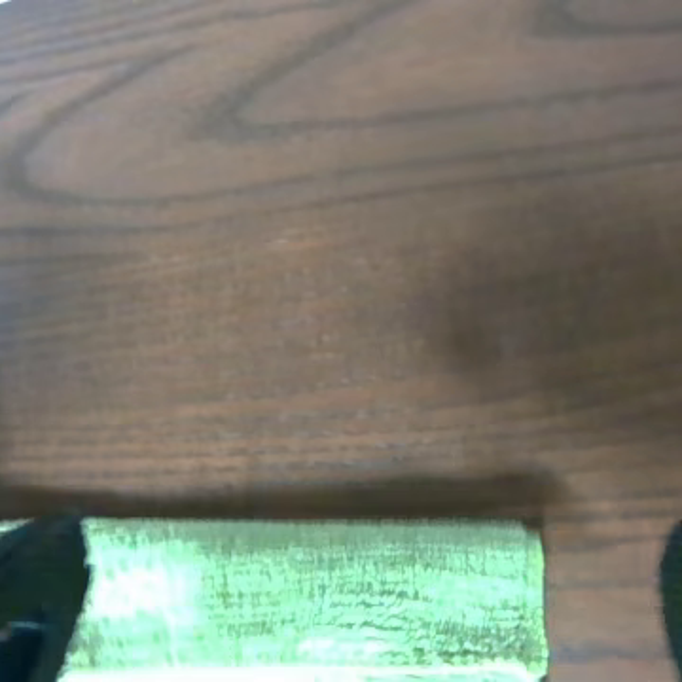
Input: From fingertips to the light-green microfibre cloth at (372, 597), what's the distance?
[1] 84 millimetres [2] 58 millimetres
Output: 1
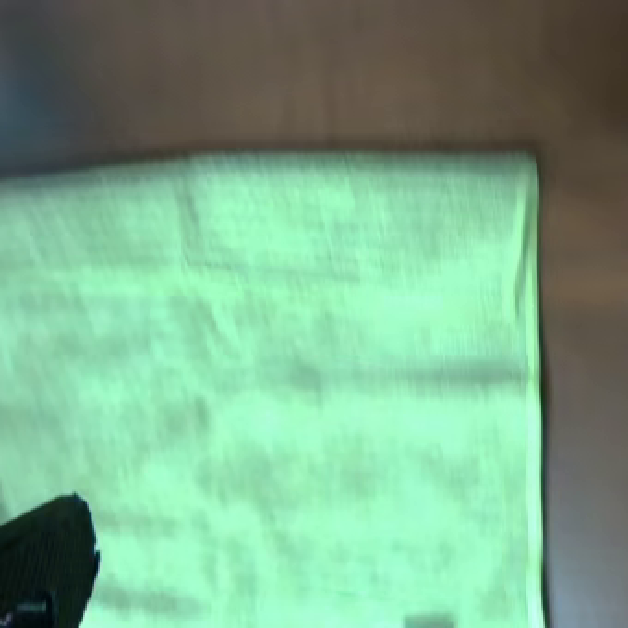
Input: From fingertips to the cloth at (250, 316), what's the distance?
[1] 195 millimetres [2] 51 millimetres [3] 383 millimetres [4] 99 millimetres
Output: 1
